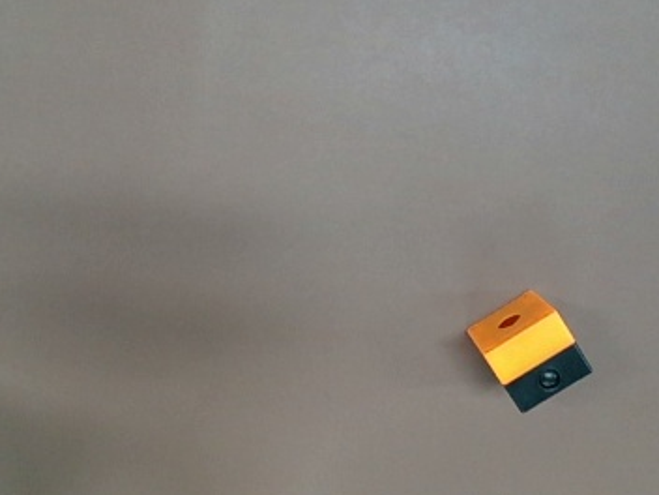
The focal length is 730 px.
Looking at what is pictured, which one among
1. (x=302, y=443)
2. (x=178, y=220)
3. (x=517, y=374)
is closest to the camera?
(x=517, y=374)

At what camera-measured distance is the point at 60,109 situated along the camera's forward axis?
24.98 inches

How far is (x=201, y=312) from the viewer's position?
67.4 centimetres

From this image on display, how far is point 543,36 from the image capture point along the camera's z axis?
634 millimetres

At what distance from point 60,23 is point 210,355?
12.82 inches

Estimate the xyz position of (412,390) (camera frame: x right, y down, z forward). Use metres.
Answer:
(0.079, 0.137, 0.694)

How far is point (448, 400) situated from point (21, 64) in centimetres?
49.6

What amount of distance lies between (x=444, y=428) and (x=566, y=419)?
0.386 feet

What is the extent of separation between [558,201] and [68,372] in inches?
19.06

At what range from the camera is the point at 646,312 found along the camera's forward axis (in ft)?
2.246

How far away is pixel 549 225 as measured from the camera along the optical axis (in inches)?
26.23

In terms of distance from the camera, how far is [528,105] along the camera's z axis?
0.645 m

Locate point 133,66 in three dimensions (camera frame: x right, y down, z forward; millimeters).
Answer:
(-171, -158, 629)

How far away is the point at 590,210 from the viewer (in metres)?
0.665

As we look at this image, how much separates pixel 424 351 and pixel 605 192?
0.219 meters

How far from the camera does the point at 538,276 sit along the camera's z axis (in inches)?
26.59

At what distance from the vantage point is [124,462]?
2.299 feet

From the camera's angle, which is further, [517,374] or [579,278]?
[579,278]

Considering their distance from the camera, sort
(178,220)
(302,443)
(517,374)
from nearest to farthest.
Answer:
1. (517,374)
2. (178,220)
3. (302,443)

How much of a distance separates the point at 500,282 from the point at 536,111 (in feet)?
0.513

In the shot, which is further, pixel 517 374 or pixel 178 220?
pixel 178 220

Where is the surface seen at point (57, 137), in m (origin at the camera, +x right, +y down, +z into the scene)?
(-0.244, -0.098, 0.639)

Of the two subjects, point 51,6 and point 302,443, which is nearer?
point 51,6
